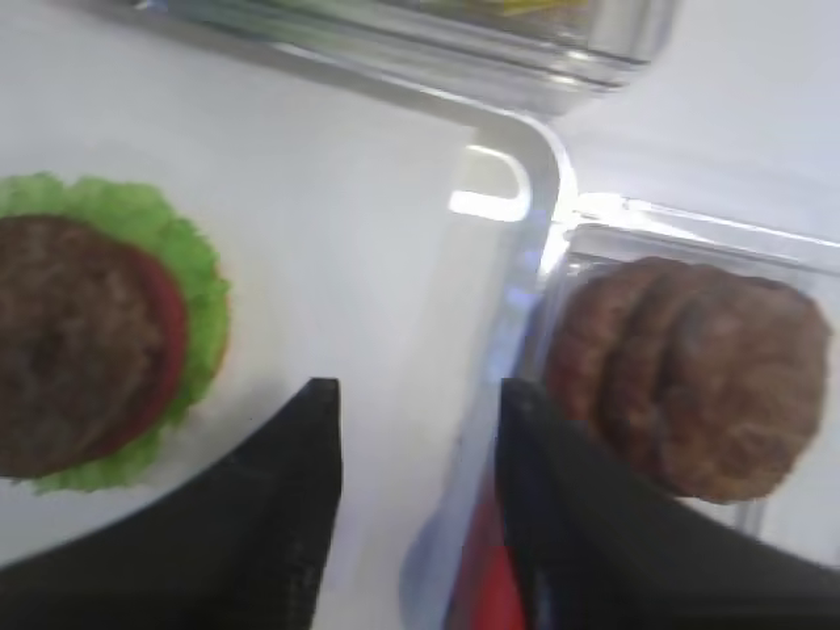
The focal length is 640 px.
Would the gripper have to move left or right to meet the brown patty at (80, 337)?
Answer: left
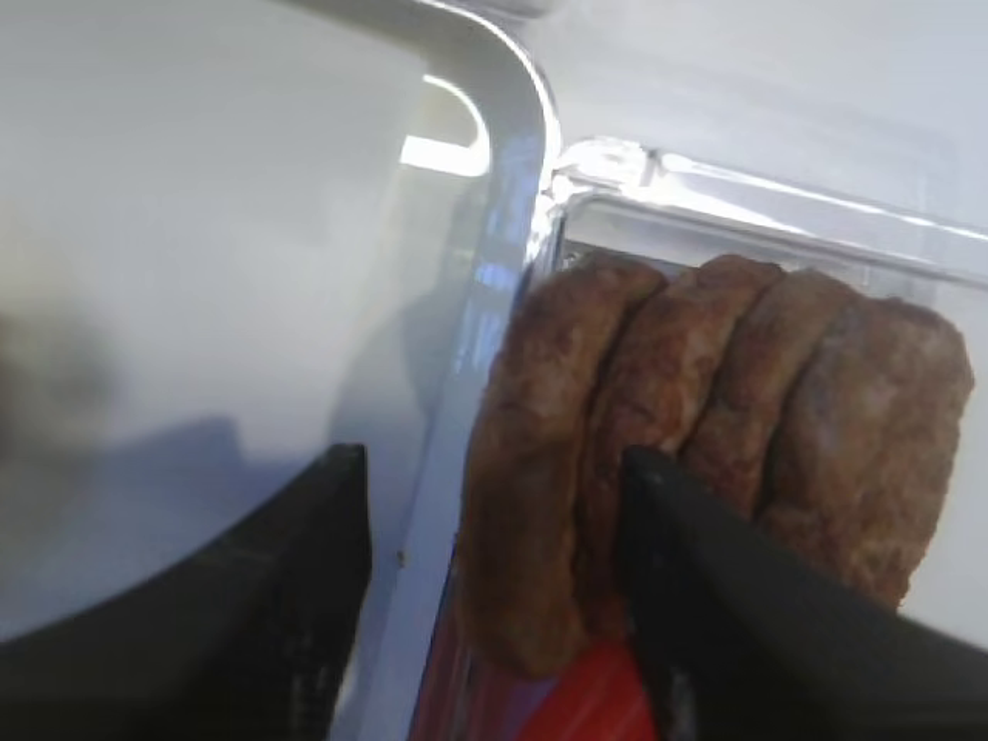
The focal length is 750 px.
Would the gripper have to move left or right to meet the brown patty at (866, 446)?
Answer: right
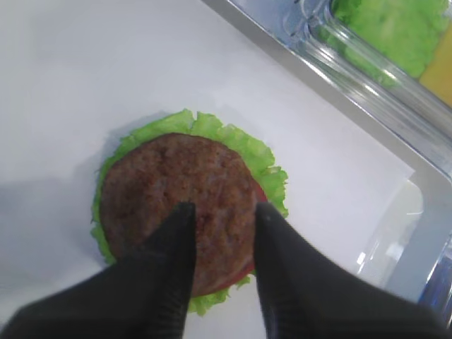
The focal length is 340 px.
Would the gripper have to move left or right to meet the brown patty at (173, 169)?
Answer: left
